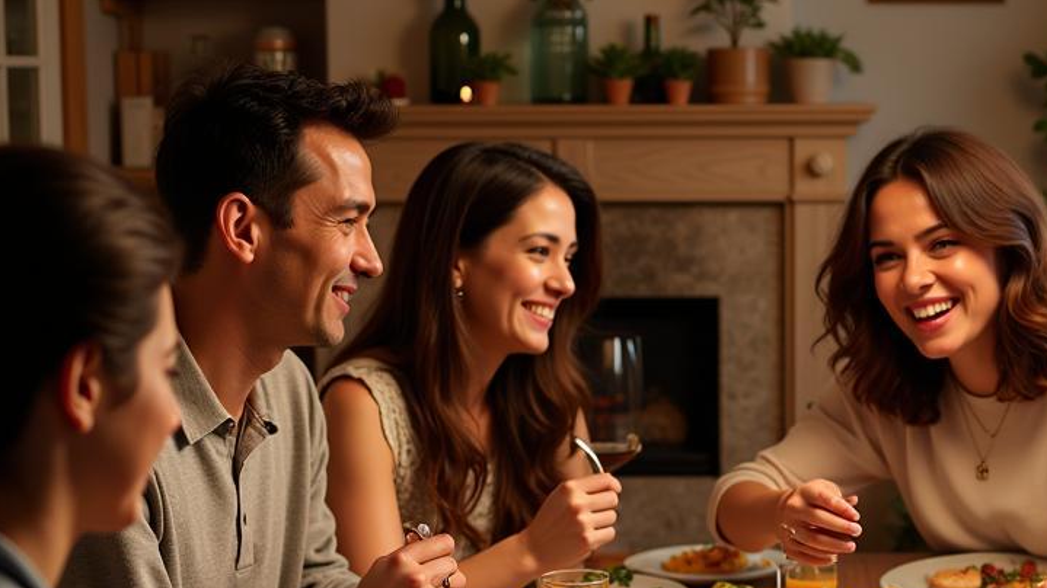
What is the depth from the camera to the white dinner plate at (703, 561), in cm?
271.9
